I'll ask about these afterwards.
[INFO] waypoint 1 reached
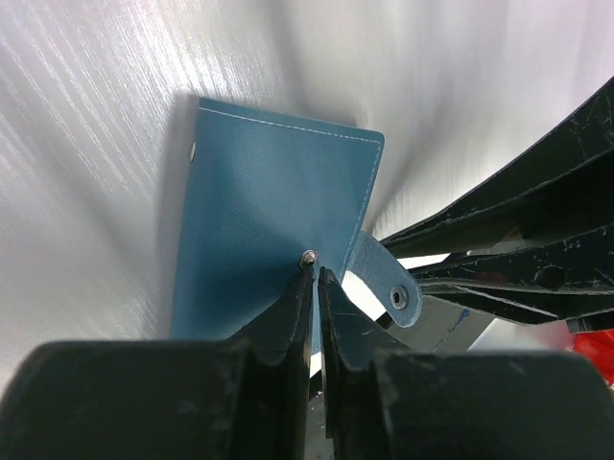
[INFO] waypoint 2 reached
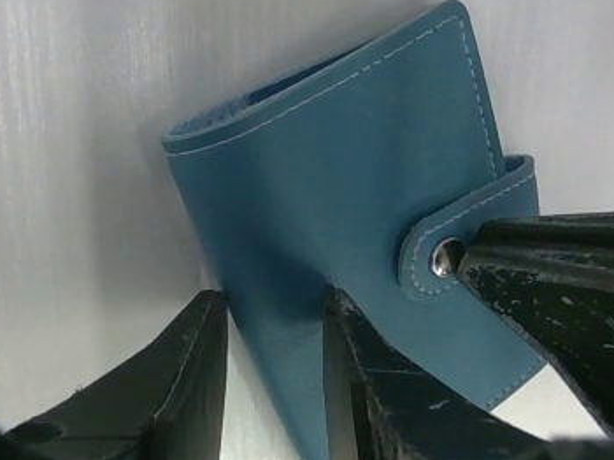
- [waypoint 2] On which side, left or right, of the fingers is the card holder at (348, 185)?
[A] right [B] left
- [A]
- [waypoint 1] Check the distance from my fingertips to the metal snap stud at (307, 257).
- 0.9 cm
